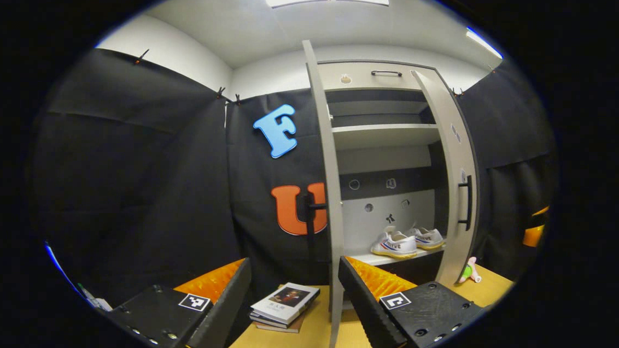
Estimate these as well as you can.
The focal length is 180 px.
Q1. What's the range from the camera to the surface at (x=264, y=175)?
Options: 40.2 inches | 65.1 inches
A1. 40.2 inches

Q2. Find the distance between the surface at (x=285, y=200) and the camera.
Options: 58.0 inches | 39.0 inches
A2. 39.0 inches

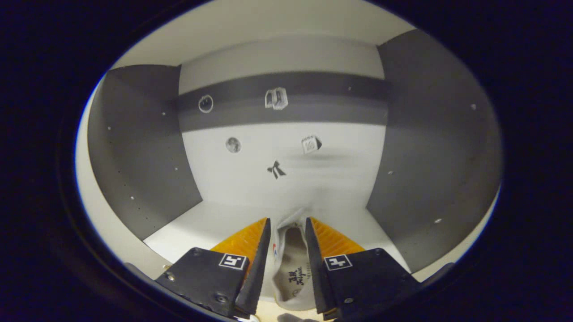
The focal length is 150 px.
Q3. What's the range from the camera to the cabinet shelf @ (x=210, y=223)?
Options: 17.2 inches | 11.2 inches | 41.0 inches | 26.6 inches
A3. 11.2 inches

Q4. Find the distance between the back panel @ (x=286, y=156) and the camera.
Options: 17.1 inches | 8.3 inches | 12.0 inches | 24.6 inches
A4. 12.0 inches

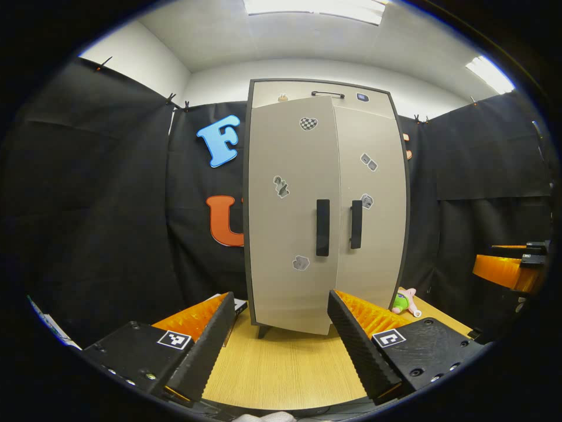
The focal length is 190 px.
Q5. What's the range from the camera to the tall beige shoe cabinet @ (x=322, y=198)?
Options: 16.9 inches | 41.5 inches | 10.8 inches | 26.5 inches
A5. 16.9 inches

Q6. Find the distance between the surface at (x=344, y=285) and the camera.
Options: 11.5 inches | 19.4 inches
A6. 19.4 inches

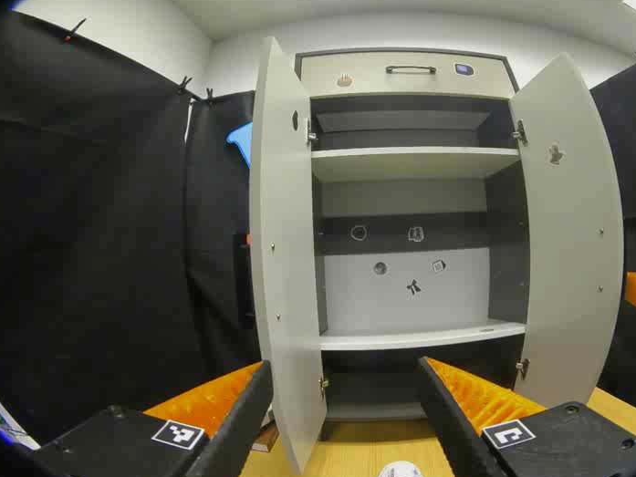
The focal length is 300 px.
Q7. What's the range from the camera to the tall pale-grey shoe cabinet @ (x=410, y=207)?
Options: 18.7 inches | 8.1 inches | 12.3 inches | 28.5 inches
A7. 28.5 inches

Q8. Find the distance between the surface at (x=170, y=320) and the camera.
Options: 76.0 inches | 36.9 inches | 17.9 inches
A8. 36.9 inches

